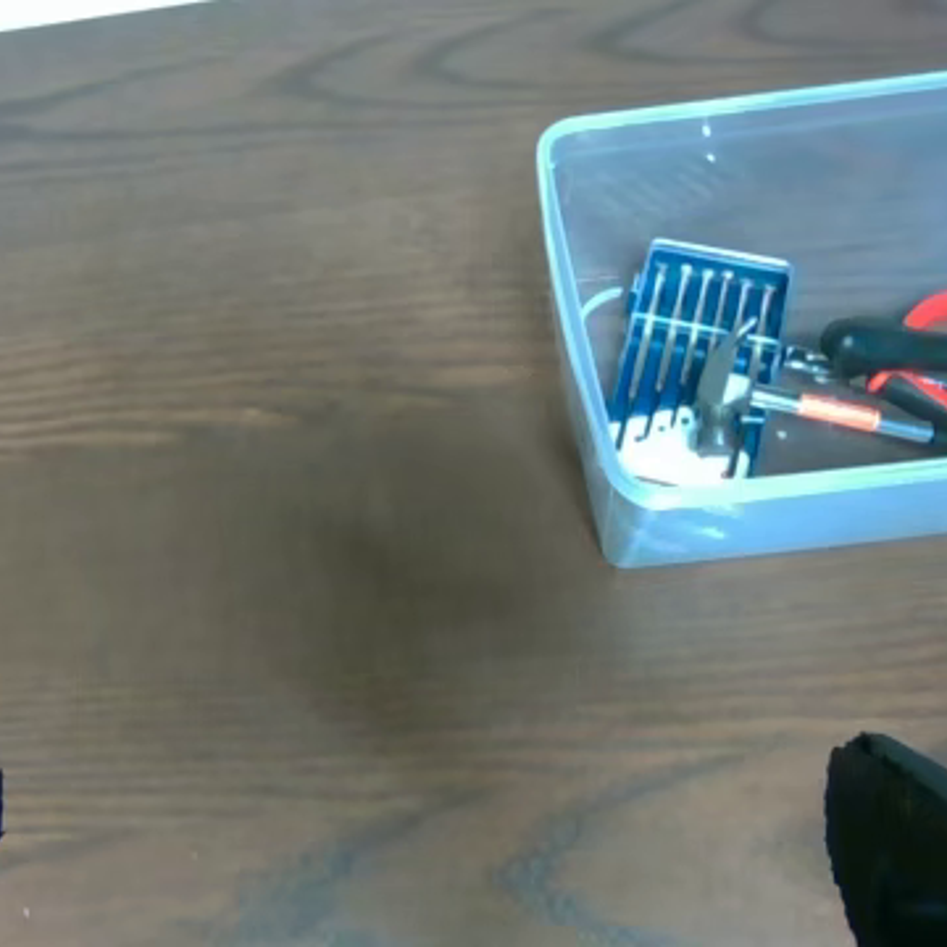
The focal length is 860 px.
> How far are the gripper fingertips from the screwdriver at pixel 872,345?
13.9 in.
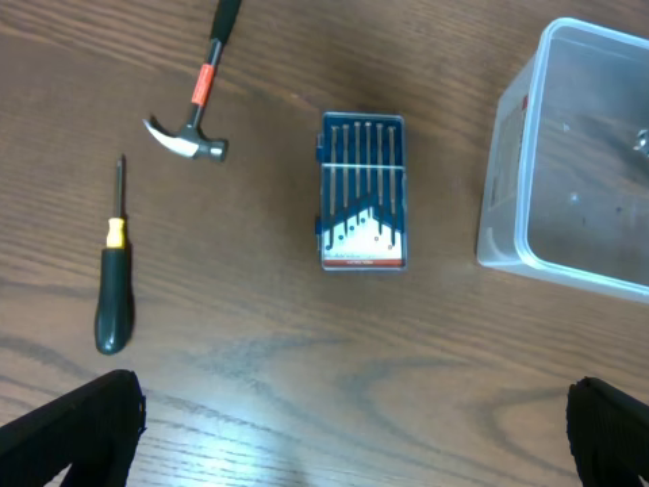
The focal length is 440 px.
> How far are the gripper fingertips from the hammer at pixel 187,144?
12.2 in.
